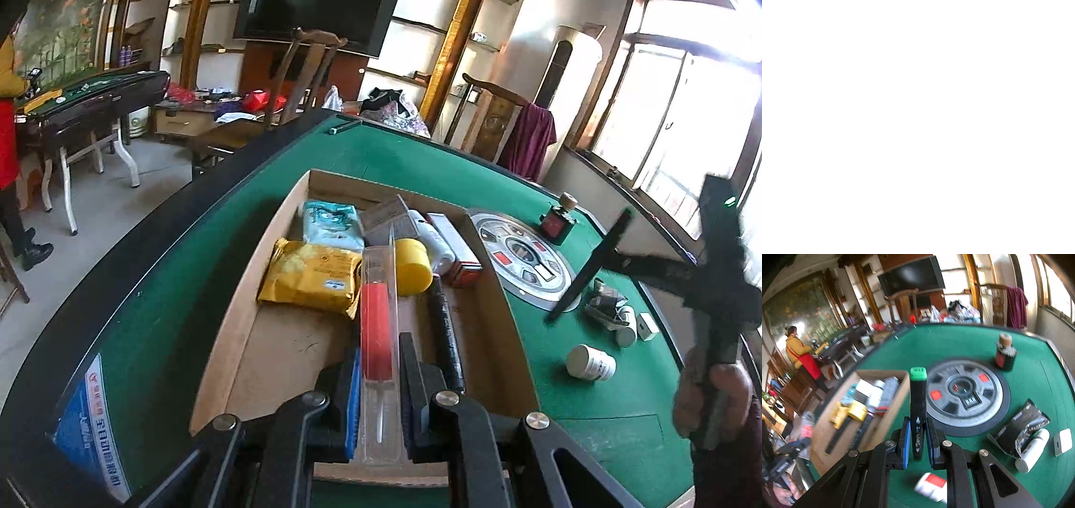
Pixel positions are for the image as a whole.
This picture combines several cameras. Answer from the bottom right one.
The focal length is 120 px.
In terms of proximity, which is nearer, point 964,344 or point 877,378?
point 877,378

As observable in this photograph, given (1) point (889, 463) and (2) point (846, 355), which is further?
(2) point (846, 355)

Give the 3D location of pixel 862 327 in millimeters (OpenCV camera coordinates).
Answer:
(-847, -961, 1573)

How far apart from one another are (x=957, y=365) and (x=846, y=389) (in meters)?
0.336

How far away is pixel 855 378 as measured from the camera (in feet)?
1.169

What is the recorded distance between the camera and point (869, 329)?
2.598 meters

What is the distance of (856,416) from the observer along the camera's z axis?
0.229 meters

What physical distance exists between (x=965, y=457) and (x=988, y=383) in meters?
0.223

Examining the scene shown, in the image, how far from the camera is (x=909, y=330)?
597 mm

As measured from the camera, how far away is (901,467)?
65 mm

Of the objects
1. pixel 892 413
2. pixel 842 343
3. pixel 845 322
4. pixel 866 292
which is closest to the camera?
pixel 892 413

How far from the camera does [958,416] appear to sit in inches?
8.30

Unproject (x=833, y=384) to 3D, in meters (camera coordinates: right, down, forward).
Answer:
(-1.677, -0.084, 2.007)

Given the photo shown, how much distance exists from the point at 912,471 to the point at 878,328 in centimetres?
281.4

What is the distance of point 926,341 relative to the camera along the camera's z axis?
17.78 inches

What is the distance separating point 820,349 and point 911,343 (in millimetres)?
1934

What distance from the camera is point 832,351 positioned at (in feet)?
4.181
